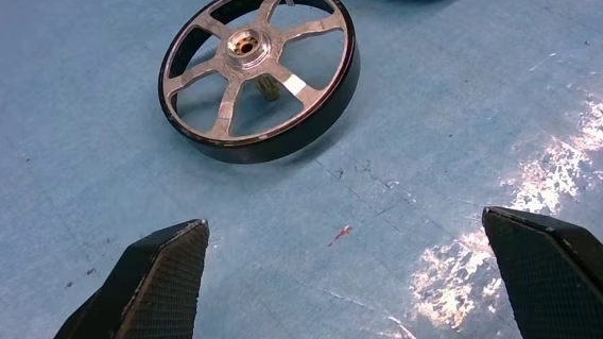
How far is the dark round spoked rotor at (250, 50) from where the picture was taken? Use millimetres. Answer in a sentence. The camera sees the dark round spoked rotor at (250, 50) at a depth of 158 mm.
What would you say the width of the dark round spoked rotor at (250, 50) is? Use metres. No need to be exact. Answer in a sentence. From the image, the width of the dark round spoked rotor at (250, 50) is estimated at 0.07 m.
